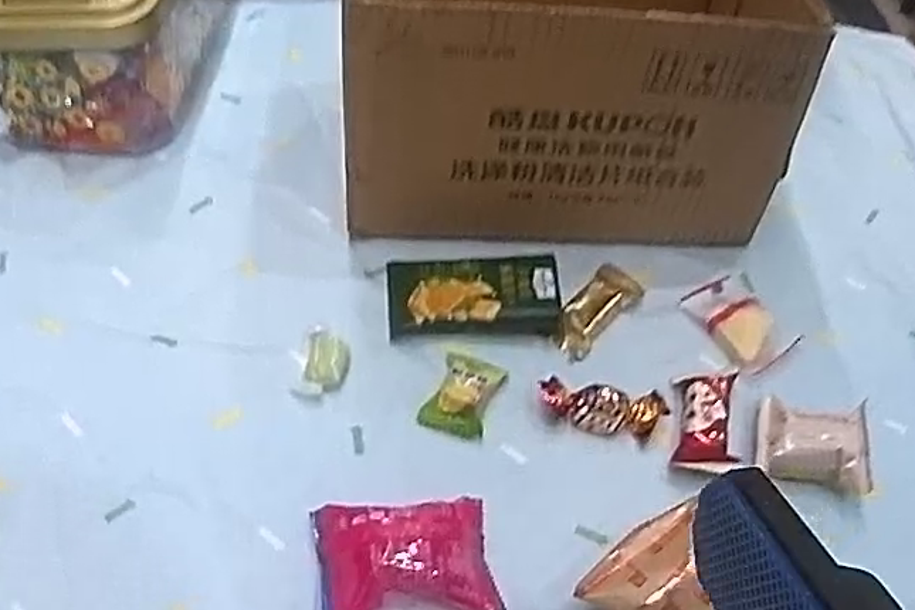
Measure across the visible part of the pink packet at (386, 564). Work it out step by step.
Real size ≈ 6.7 cm
Edges: (319, 570), (485, 556)
Apparent size = sqrt((485 - 319)^2 + (570 - 556)^2) = 167 px
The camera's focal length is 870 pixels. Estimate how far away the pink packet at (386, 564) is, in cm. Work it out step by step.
Distance from the camera = focal length * real size / apparent size = 870 * 6.7 / 167 = 34.9 cm
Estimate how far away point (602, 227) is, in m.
0.455
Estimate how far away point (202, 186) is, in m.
0.504
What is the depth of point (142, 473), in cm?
38.0
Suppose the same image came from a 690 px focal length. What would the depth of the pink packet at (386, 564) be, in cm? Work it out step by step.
Distance from the camera = focal length * real size / apparent size = 690 * 6.7 / 167 = 27.7 cm
